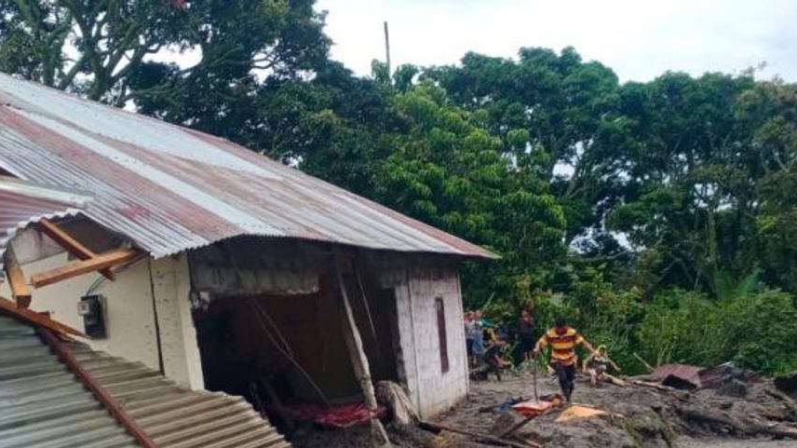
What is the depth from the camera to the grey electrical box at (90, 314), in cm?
851.6
